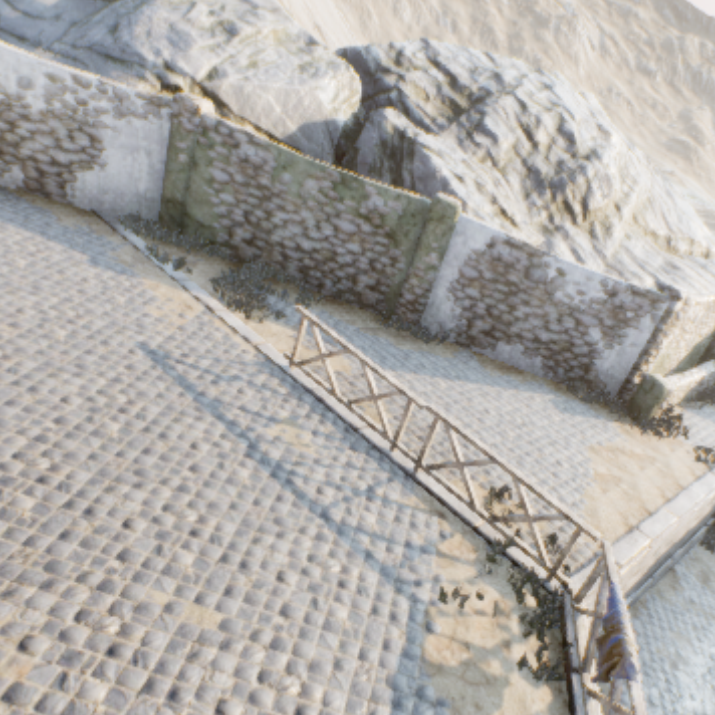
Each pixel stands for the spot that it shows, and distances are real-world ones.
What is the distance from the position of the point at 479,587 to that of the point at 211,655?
3.91 metres

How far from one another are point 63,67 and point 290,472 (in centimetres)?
1149

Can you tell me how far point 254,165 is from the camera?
16.4 m

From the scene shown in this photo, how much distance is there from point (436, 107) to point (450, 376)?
11858 mm

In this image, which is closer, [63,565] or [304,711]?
[304,711]

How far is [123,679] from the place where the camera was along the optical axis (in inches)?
241

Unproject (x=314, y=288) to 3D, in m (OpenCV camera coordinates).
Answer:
(-1.03, -1.65, 17.17)

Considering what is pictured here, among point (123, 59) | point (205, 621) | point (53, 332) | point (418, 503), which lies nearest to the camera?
point (205, 621)

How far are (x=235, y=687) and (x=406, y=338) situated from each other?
10.9 m

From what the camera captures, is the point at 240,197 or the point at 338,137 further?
the point at 338,137

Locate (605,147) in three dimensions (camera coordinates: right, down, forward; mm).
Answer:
(9408, -7682, 24971)

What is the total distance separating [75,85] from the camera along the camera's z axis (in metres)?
16.2

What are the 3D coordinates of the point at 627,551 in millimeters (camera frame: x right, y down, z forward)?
(4669, 3339, 10331)

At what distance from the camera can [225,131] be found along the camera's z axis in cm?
1628

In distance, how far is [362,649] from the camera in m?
7.17

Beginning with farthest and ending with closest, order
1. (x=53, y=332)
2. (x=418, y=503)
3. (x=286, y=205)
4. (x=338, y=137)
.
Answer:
(x=338, y=137)
(x=286, y=205)
(x=53, y=332)
(x=418, y=503)

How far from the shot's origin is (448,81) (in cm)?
2451

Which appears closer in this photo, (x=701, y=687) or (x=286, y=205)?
(x=701, y=687)

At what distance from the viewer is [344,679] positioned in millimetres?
6728

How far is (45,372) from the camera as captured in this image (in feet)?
34.5

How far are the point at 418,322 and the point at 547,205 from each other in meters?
7.82

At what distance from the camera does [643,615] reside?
46.6 feet

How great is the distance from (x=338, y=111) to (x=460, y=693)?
16.8 meters
